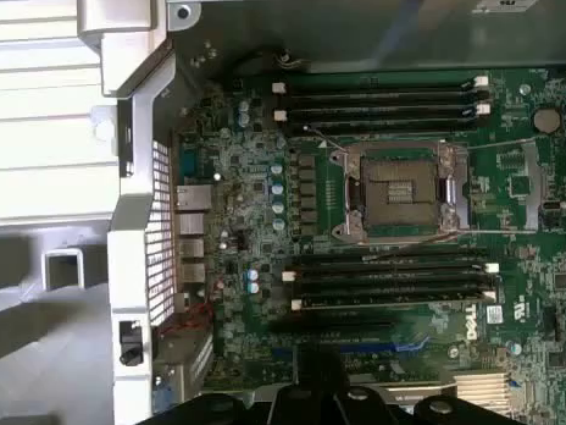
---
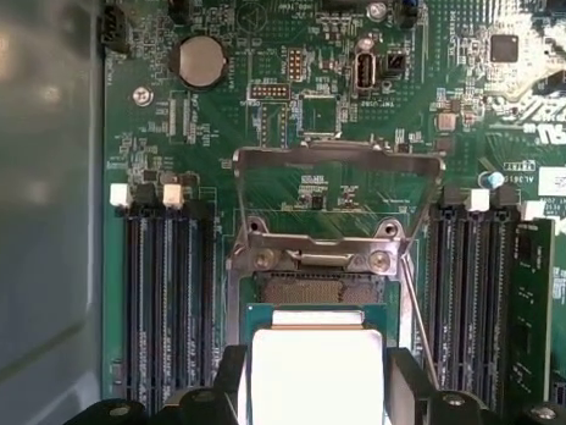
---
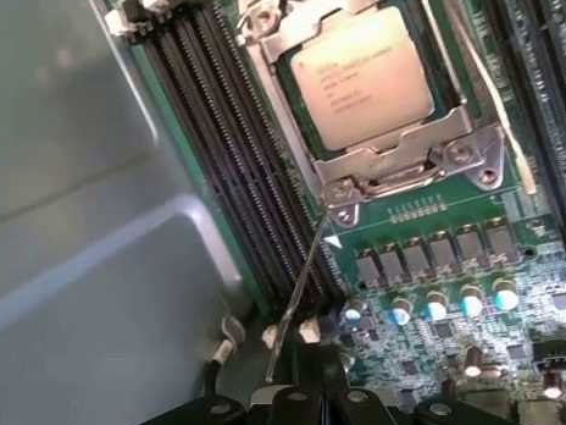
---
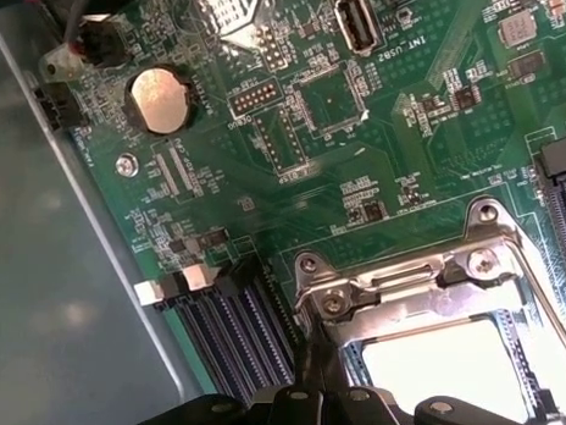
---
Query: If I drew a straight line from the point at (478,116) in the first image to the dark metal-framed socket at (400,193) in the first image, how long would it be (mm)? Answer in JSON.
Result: {"result_mm": 82}
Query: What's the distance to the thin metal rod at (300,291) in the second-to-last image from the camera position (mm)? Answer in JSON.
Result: {"result_mm": 214}
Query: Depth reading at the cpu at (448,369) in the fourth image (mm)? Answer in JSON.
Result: {"result_mm": 148}
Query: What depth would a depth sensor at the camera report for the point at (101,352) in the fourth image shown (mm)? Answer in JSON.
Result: {"result_mm": 156}
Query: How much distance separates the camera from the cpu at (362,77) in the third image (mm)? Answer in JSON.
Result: {"result_mm": 166}
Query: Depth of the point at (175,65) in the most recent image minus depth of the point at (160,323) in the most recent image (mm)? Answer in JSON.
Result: {"result_mm": -31}
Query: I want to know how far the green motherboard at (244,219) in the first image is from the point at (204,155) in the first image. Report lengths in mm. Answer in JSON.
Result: {"result_mm": 57}
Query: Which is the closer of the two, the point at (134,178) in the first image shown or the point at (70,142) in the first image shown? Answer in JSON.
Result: {"result": "point at (134,178) in the first image shown"}
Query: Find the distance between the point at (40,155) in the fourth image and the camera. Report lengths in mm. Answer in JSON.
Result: {"result_mm": 157}
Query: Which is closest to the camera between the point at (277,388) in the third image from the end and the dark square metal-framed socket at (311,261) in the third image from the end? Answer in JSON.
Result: {"result": "point at (277,388) in the third image from the end"}
